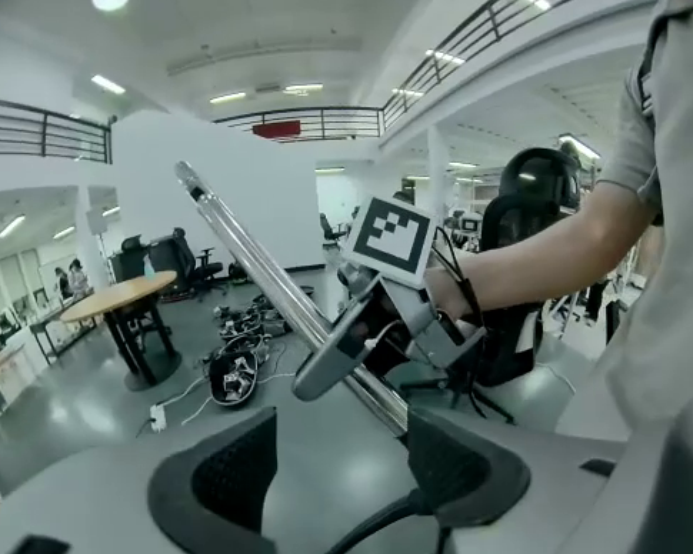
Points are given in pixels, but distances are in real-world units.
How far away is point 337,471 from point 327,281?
110.91 inches

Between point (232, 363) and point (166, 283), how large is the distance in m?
0.769

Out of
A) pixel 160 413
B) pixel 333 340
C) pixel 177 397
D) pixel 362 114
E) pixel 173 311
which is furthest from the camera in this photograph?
pixel 362 114

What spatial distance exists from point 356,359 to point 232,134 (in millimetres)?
4458

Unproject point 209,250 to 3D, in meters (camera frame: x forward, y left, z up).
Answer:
(3.367, 2.350, 0.503)

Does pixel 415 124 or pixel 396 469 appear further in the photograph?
pixel 415 124

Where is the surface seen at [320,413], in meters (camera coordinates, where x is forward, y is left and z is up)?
(1.071, 0.145, -0.770)

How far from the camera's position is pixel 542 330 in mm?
723

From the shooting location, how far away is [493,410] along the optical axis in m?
0.944

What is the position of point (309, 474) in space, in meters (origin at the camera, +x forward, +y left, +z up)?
(0.722, 0.165, -0.878)

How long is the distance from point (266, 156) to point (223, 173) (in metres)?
0.797

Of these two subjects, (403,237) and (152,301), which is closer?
(403,237)

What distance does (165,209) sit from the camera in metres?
3.152

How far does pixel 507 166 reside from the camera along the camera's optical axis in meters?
0.532

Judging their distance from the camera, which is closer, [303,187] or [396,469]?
[396,469]

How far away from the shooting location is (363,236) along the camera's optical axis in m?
0.171

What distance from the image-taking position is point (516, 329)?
0.632 m

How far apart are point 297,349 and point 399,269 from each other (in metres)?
1.712

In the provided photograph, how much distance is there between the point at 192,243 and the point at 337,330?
14.098ft

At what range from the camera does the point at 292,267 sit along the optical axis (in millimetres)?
4032

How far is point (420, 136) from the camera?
347.7 centimetres

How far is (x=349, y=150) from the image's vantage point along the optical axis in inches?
201.34

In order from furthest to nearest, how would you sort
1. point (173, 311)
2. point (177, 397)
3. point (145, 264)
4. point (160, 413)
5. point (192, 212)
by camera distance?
1. point (192, 212)
2. point (173, 311)
3. point (145, 264)
4. point (177, 397)
5. point (160, 413)
